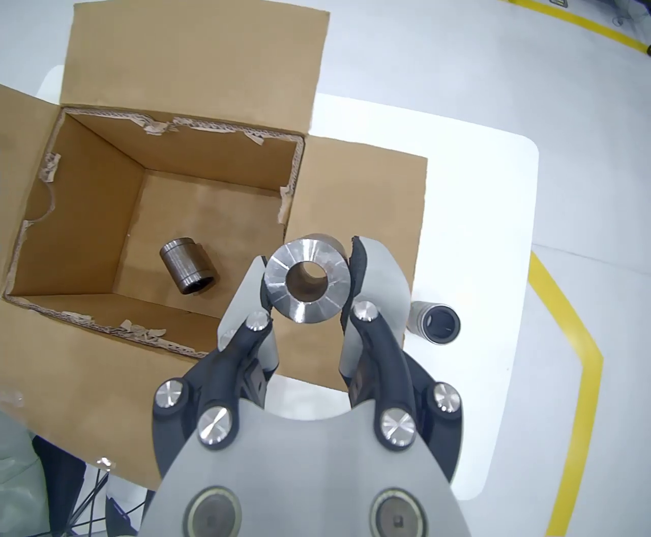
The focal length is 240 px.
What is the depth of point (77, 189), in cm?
30.0
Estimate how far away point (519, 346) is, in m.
0.90
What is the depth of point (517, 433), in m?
0.85
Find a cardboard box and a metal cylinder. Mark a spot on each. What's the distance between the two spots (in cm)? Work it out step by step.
Cardboard box: at (179, 127), depth ≈ 25.9 cm
Metal cylinder: at (190, 271), depth ≈ 33.6 cm
Gap across the image ≈ 16.3 cm
Depth gap = 33.6 − 25.9 = 7.7 cm
Distance = √(gap across the image² + depth gap²) = √(16.3² + 7.7²) = 18.0 cm
